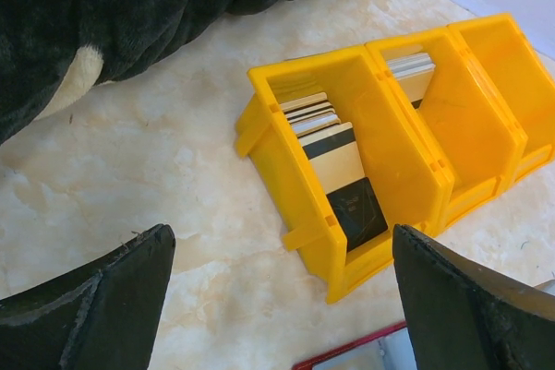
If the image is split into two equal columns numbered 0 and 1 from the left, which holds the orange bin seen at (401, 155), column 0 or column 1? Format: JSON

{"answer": "column 1"}

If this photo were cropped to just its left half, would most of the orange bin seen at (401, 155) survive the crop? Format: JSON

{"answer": "no"}

